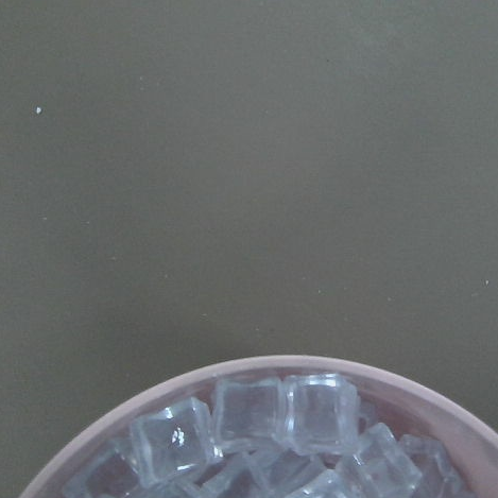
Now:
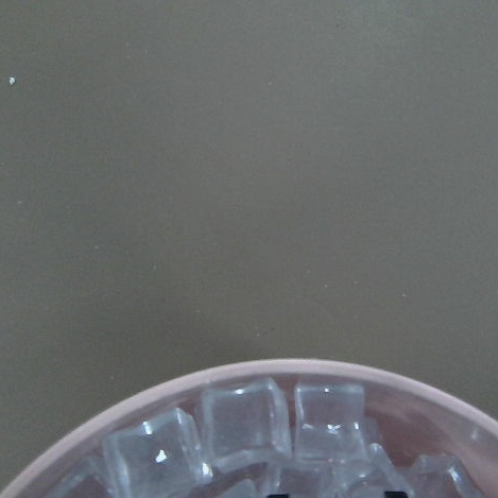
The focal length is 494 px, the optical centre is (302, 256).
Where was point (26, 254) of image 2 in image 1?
[50, 264]
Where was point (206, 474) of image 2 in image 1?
[216, 454]
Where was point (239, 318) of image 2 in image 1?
[241, 320]
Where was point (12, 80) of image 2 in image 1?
[38, 109]
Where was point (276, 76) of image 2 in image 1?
[273, 105]
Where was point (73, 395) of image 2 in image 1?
[93, 391]
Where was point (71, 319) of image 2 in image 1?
[91, 322]
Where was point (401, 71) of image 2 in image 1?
[385, 100]
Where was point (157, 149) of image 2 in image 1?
[168, 170]
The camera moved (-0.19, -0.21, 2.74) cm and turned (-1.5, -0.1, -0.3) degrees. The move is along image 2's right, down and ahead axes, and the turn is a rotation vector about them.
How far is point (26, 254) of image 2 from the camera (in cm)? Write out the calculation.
Same point in image 1: (50, 264)
Lens distortion: small
Without the rotation = (50, 264) rotated by (1.5, 0.1, 0.3) degrees = (51, 250)
Disparity in x = 51 - 26 = 25 px
Pixels from centre = 51 - 302 = -251 px
Depth = (focal length * move right - pixels from centre * move ahead) / disparity = (494 * (-0.19) - (-251) * 2.74) / 25 = (-93.86 - (-687.74)) / 25 = 593.88 / 25 = 23.8 cm
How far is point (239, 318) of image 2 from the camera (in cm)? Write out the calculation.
Same point in image 1: (241, 320)
Lens distortion: small
Without the rotation = (241, 320) rotated by (1.5, 0.1, 0.3) degrees = (242, 307)
Disparity in y = 307 - 318 = -11 px
Pixels from centre = 307 - 256 = 51 px
Depth = (focal length * move down - pixels from centre * move ahead) / disparity = (494 * (-0.21) - 51 * 2.74) / (-11) = (-103.74 - 139.74) / (-11) = -243.48 / (-11) = 22.1 cm
